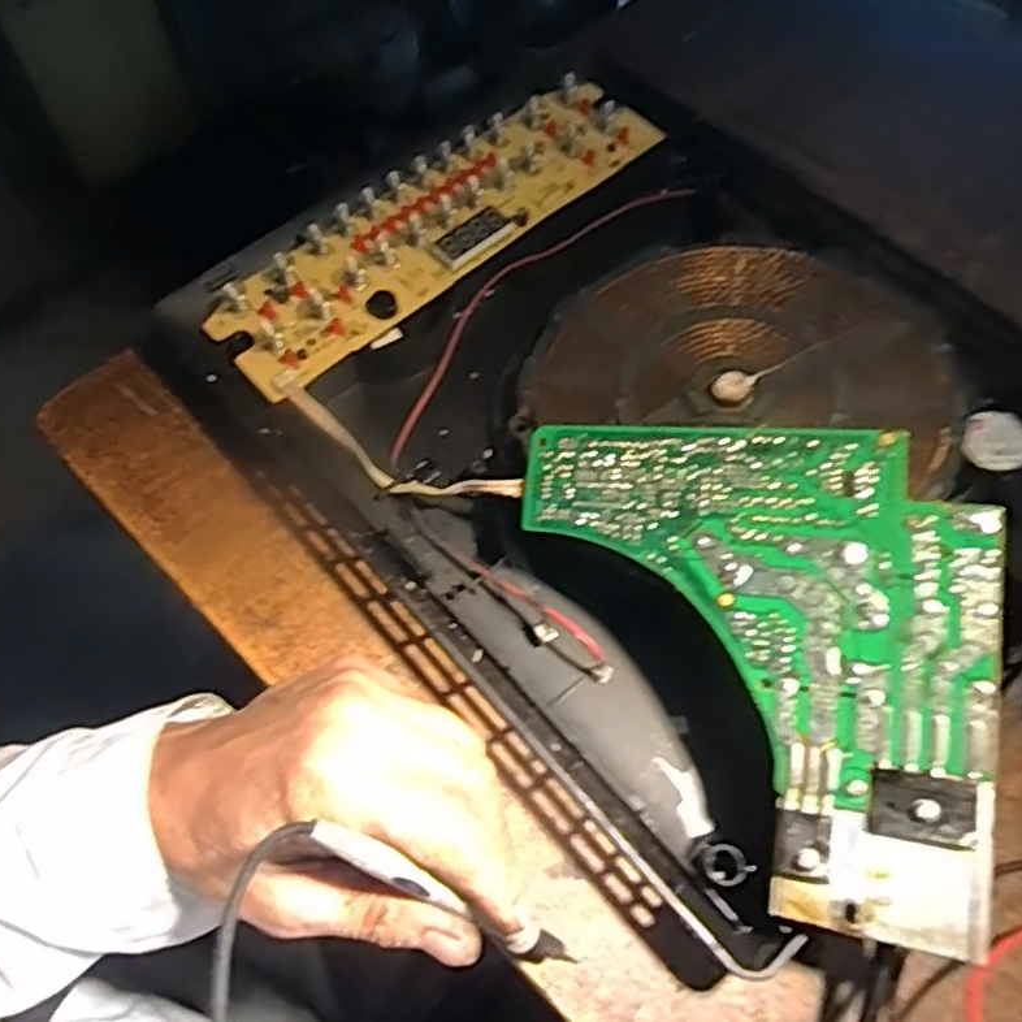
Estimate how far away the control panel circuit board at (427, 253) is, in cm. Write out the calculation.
Edges: (234, 358), (615, 100)
Physical size ≈ 23.8 cm
Size in the image = √((615 − 234)² + (358 − 100)²) = 460 px
Focal length ≈ 810 px
Depth = focal length × physical size ÷ size in the image = 810 × 23.8 ÷ 460 = 41.9 cm
